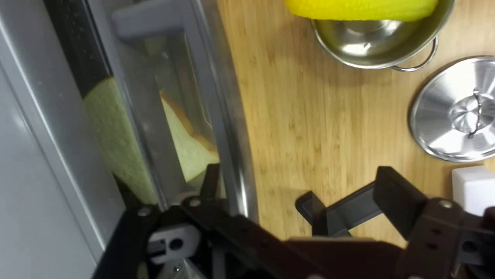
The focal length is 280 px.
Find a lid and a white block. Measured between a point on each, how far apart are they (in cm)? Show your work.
Lid: pixel (449, 112), depth: about 31.5 cm
White block: pixel (473, 186), depth: about 31.2 cm
Offset across the image: about 8.5 cm
Depth offset = 31.5 - 31.2 = 0.3 cm
Distance = sqrt(offset across the image^2 + depth offset^2) = sqrt(8.5^2 + 0.3^2) = 8.5 cm
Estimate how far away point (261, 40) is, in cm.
33.6
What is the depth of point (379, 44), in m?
0.30
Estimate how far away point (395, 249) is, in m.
0.09
